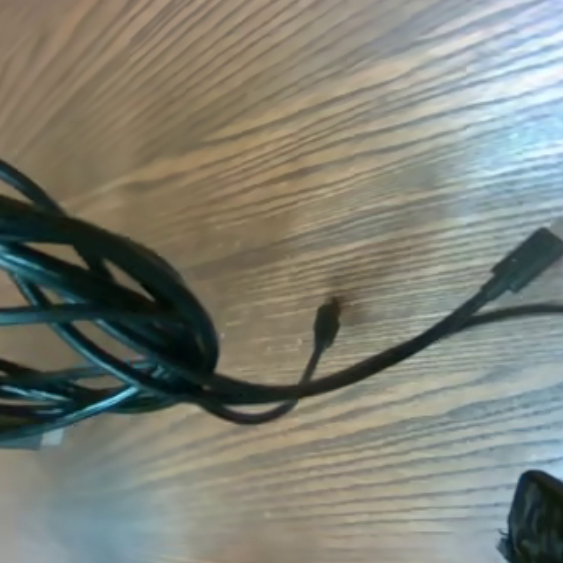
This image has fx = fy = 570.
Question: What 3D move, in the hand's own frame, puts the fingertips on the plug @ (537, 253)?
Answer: 13.5 cm right / 2.1 cm down / 16.9 cm forward

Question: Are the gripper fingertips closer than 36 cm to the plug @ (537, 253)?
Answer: yep

